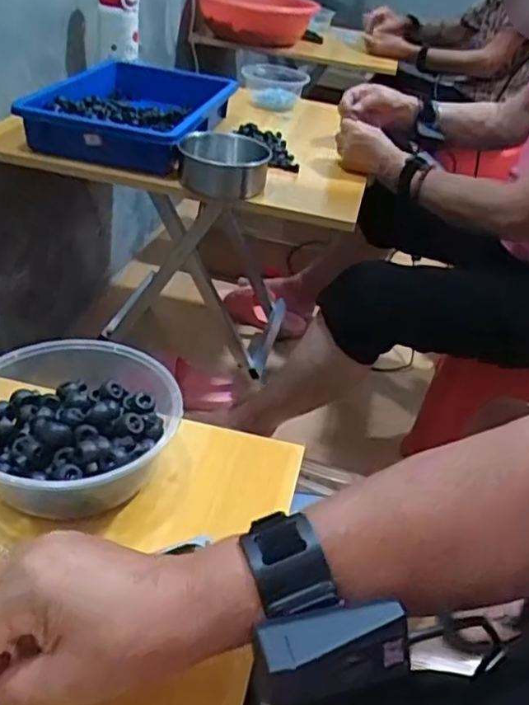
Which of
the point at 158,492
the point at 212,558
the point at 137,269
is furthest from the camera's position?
the point at 137,269

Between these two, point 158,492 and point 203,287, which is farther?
point 203,287

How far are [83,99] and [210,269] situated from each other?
27.69 inches

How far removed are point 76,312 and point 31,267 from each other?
9.20 inches

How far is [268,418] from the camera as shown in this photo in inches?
44.63

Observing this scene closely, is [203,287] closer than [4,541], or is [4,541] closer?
[4,541]

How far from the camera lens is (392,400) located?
4.401ft

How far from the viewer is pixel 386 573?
321mm

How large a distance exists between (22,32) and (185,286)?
686mm

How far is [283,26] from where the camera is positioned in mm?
1622

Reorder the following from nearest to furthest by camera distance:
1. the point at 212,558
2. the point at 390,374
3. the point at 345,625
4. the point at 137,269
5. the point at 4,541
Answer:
1. the point at 345,625
2. the point at 212,558
3. the point at 4,541
4. the point at 390,374
5. the point at 137,269

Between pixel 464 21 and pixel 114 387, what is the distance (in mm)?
2014

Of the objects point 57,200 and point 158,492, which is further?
point 57,200

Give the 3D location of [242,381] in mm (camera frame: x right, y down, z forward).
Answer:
(-44, 58, 1318)

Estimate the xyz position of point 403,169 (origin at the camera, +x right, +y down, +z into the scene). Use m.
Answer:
(0.215, -0.284, 0.998)

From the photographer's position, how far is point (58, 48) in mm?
1122

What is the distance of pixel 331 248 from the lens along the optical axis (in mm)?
1599

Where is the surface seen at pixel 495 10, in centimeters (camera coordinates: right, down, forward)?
(69.0, -102.1, 190.6)

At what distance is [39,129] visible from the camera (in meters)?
0.897

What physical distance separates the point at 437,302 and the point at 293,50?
1.078 metres

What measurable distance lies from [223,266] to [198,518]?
1.281 m

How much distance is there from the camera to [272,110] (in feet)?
4.051

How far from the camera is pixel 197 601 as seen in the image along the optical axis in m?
0.309
